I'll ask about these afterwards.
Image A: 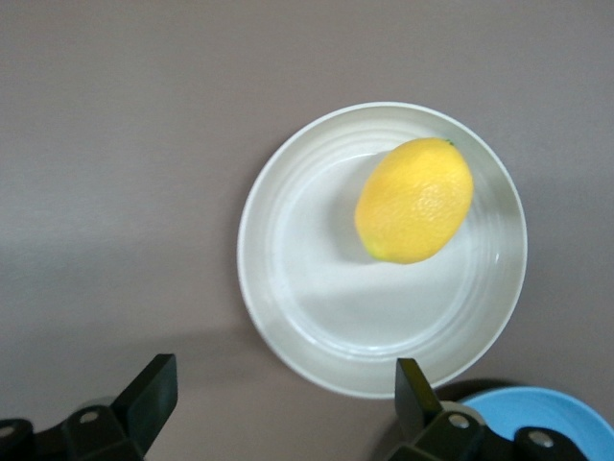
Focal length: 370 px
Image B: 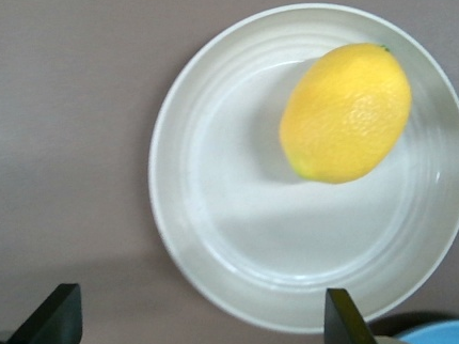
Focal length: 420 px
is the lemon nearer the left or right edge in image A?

right

